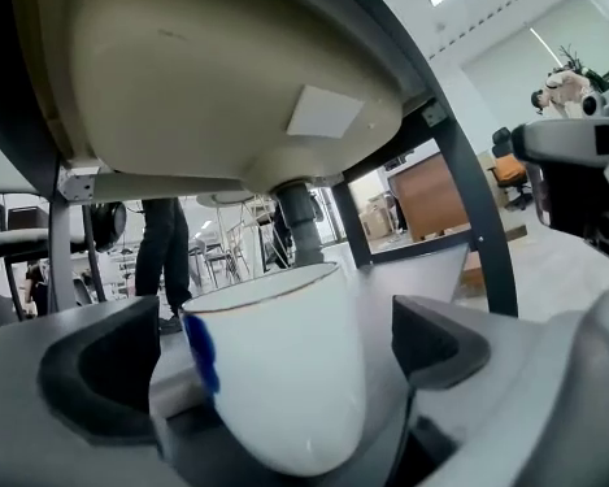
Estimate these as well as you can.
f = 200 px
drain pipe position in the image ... <298, 220>
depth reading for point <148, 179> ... 0.242 m.
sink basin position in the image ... <191, 49>
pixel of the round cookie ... Not in this picture.
